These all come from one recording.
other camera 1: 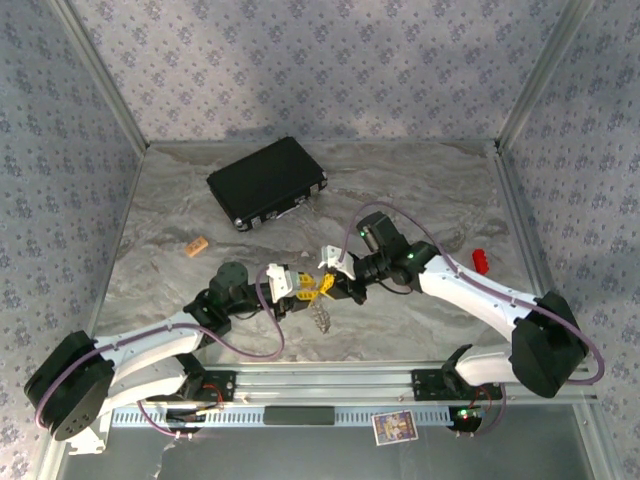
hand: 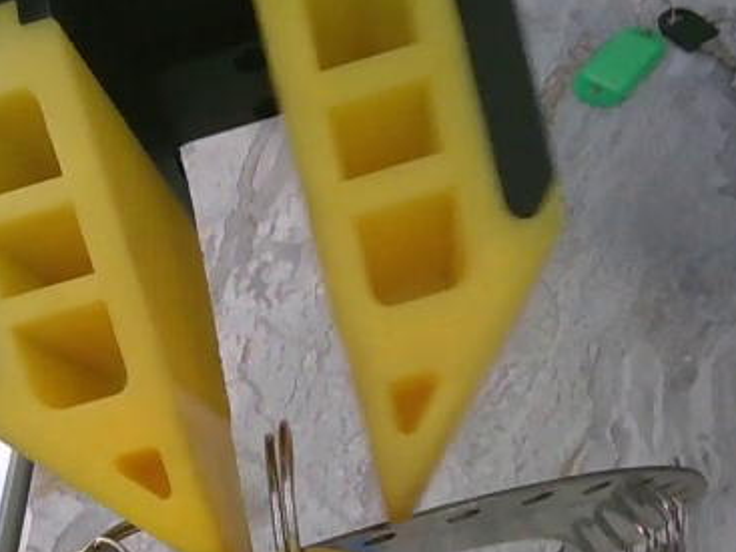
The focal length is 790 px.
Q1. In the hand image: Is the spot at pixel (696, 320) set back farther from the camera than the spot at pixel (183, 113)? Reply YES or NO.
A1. YES

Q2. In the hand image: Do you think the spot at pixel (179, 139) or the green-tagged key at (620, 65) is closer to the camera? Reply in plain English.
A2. Out of the spot at pixel (179, 139) and the green-tagged key at (620, 65), closest to the camera is the spot at pixel (179, 139).

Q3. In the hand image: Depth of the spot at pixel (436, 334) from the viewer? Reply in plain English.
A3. From the lens, the spot at pixel (436, 334) is about 81 millimeters away.

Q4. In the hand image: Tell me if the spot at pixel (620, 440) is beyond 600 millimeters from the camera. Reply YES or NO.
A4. NO

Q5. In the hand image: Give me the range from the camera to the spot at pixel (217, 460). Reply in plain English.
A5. The range from the camera to the spot at pixel (217, 460) is 91 millimeters.

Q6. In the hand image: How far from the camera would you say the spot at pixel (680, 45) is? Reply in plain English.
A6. Measured from the camera, the spot at pixel (680, 45) is 345 millimeters away.

